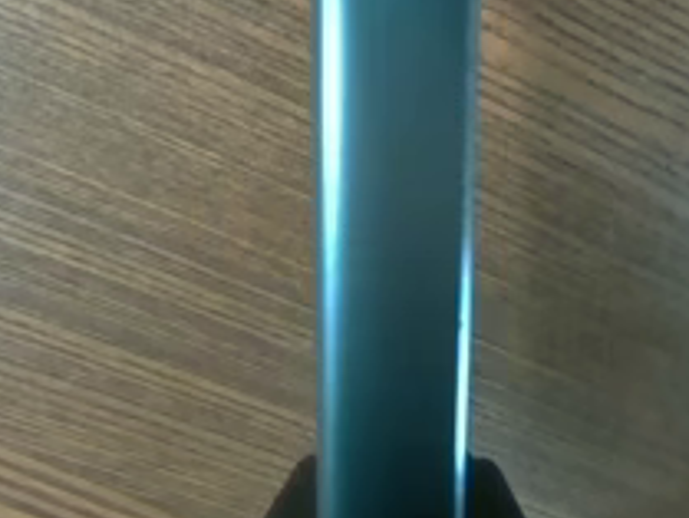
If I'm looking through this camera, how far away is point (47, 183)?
Depth: 21.1 cm.
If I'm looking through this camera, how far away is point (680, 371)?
Depth: 24.2 cm.
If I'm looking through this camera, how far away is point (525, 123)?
Depth: 20.9 cm.
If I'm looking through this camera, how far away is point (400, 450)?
Depth: 6.4 cm.
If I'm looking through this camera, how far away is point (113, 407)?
Depth: 24.0 cm.
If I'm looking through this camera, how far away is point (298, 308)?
Depth: 22.9 cm.
